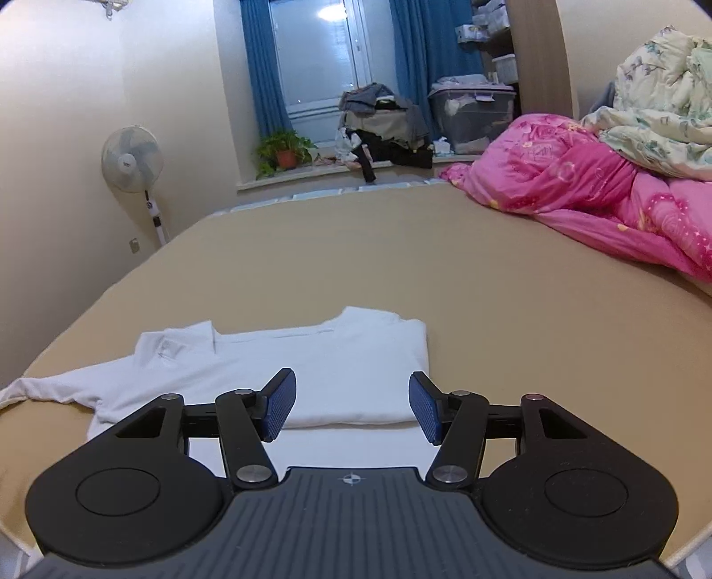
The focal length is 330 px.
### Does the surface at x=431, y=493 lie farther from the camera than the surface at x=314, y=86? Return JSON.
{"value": false}

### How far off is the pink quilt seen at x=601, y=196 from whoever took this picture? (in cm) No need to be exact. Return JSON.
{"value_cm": 69}

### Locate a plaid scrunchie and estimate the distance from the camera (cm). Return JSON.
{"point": null, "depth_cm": null}

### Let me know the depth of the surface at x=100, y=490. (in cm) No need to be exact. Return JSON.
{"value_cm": 4}

